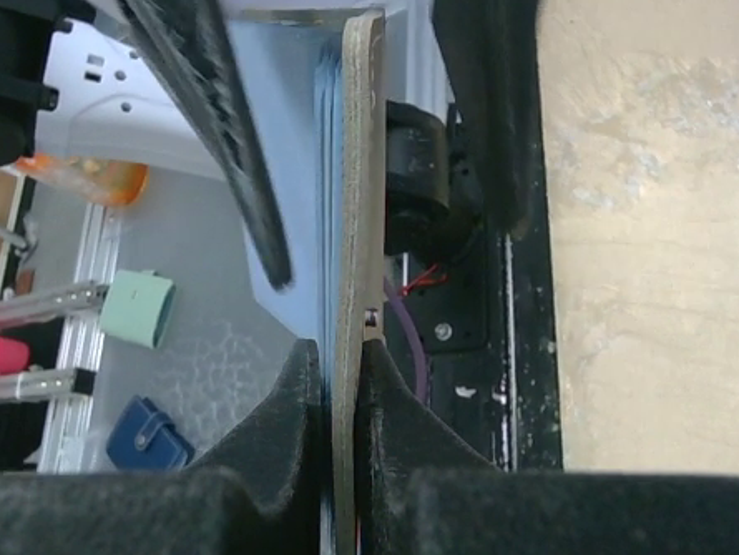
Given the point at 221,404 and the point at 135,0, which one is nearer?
the point at 135,0

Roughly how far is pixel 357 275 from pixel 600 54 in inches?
20.05

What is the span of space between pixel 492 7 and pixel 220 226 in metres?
0.629

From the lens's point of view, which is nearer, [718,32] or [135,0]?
[135,0]

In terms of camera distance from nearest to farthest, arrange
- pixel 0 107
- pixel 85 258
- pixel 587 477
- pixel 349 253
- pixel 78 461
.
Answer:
pixel 587 477, pixel 349 253, pixel 0 107, pixel 78 461, pixel 85 258

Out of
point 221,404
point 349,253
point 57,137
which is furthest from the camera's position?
point 221,404

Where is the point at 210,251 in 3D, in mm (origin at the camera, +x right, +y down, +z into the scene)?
(-176, -28, 713)

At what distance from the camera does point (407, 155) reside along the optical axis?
1.403 ft

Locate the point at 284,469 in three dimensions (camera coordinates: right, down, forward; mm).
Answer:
(-10, 22, 75)

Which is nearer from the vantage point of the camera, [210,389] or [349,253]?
[349,253]

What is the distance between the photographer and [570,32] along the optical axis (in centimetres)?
55.1

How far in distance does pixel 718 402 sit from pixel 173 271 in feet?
1.830

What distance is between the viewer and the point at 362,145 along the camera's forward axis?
0.083 m

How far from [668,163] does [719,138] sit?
0.117 feet

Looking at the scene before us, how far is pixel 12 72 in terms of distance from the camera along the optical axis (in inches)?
13.10

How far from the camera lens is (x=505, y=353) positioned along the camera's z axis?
0.497m

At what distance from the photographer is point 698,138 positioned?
18.31 inches

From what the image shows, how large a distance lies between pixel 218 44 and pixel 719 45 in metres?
0.478

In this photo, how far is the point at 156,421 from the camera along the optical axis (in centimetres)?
66.0

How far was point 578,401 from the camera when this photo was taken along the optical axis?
45.8 centimetres

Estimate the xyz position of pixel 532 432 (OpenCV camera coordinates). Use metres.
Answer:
(0.116, 0.111, 0.469)

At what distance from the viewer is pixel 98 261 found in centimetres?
83.0

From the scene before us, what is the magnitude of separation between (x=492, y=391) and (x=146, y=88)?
317mm
